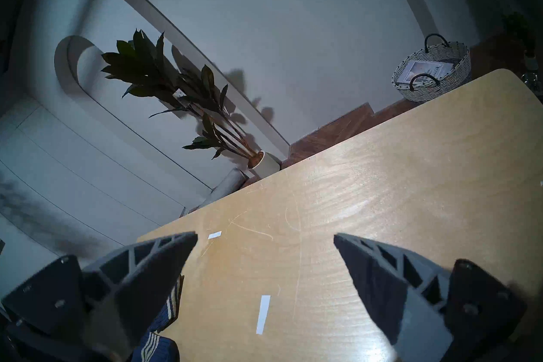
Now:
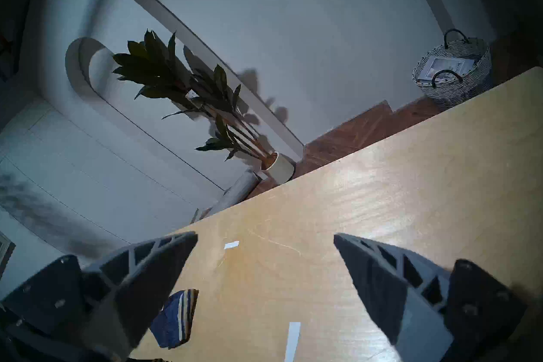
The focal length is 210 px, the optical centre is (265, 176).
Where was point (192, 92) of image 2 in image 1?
[179, 91]
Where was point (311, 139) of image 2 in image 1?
[297, 138]
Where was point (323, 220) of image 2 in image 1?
[293, 209]
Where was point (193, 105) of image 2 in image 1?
[180, 104]
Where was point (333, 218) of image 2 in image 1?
[301, 207]
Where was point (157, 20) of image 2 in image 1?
[146, 20]
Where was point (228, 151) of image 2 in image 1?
[215, 150]
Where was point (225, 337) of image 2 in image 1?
[207, 315]
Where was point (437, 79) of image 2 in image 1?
[415, 83]
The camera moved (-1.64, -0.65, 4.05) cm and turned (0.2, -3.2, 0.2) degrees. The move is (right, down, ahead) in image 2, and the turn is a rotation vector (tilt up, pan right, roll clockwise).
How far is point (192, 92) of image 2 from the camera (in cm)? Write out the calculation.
Same point in image 1: (179, 91)
Lens distortion: small
Without the rotation = (179, 91) rotated by (-0.2, 3.2, -0.2) degrees = (192, 94)
Disparity in y = 94 - 92 = 2 px, too small to triangulate
Depth by eye: about 145.0 cm
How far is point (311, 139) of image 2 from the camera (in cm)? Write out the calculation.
Same point in image 1: (297, 138)
Lens distortion: small
Without the rotation = (297, 138) rotated by (-0.2, 3.2, -0.2) degrees = (309, 138)
Disparity in x = 309 - 311 = -2 px, too small to triangulate
Depth by eye: about 194.4 cm
